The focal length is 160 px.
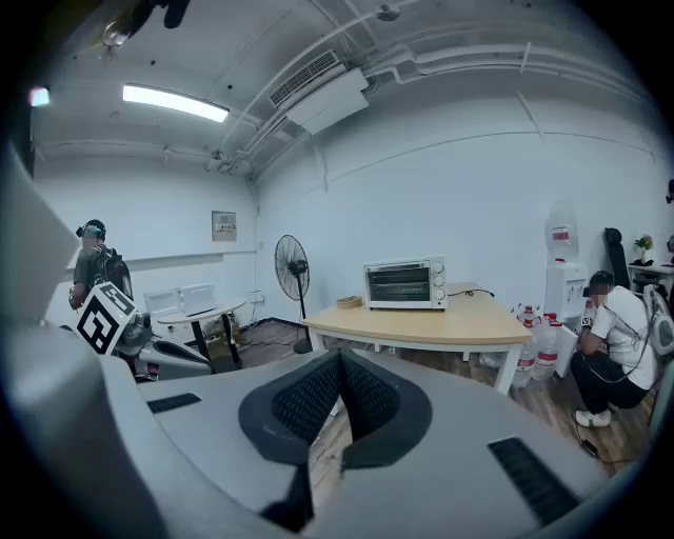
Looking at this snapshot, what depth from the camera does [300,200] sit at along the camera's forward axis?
2292 millimetres

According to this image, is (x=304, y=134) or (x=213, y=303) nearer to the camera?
(x=213, y=303)

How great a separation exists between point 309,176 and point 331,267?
143.1cm

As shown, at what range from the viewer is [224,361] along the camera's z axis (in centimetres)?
159.3

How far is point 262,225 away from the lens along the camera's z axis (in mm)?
2869

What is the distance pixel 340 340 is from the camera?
2.139 metres

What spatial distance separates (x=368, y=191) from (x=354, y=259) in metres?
0.814

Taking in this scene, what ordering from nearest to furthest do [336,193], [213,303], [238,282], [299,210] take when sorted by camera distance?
1. [213,303]
2. [336,193]
3. [299,210]
4. [238,282]

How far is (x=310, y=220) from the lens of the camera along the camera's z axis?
2213mm

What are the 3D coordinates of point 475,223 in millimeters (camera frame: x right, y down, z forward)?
(1229, -422, 1145)

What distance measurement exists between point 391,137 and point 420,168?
0.562 m

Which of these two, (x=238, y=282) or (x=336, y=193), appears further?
(x=238, y=282)

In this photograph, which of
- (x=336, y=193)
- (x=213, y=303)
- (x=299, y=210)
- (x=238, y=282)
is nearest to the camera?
(x=213, y=303)

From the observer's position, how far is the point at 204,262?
218.5cm

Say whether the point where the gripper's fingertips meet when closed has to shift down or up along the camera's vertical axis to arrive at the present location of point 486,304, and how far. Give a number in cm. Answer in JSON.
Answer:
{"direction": "down", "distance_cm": 12.3}

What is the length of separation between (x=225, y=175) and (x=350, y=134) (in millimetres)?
2401

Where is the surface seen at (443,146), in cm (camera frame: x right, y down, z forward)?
(106.0, -125.2, 119.3)

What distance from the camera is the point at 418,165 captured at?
4.471ft

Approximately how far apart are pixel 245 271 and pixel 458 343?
327.0 centimetres

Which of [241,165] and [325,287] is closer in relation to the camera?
[325,287]

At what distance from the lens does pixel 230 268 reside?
2.569 m

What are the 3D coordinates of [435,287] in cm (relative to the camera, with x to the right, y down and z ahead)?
(45.1, 8.2, 67.8)

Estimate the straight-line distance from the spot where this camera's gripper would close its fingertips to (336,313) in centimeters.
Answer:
83.8

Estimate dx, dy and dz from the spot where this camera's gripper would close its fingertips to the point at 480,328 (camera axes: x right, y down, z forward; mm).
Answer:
(525, 162, 341)

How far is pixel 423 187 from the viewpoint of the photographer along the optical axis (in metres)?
1.365

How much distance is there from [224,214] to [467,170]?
356.5cm

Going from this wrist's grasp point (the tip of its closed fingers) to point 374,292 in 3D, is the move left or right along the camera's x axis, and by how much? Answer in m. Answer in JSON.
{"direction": "right", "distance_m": 0.203}
